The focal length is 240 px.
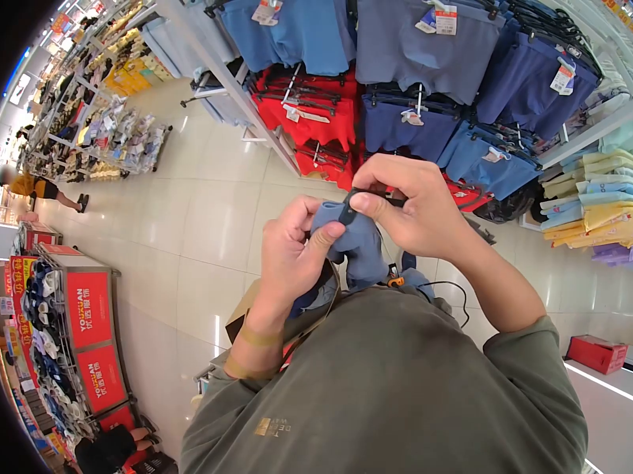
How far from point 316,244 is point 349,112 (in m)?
0.590

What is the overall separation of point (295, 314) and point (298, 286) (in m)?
0.472

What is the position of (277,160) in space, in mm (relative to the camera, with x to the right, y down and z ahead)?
(-270, -512, 1576)

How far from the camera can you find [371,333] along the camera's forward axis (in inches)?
11.52

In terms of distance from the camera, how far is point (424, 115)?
25.35 inches

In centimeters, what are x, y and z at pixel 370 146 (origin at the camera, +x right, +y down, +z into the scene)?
(21.3, -36.9, 92.3)

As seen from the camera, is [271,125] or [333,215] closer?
[333,215]

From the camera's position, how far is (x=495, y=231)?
4.256 feet

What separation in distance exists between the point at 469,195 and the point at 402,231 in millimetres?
1037

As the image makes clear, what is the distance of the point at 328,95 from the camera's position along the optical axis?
62.9cm

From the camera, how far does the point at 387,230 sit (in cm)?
21.2

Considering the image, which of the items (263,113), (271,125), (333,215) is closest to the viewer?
(333,215)

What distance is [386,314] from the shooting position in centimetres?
33.0

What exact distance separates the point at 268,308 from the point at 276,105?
0.700 m

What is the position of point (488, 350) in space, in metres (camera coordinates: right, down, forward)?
(0.227, 0.155, 0.240)

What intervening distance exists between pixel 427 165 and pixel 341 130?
0.658m

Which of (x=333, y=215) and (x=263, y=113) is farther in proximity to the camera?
(x=263, y=113)

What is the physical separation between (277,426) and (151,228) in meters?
2.243

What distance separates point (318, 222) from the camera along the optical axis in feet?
0.802

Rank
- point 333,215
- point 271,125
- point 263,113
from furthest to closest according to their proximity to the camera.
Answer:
point 271,125
point 263,113
point 333,215

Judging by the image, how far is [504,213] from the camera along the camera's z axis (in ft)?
3.814

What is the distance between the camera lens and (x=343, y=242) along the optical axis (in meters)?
0.267
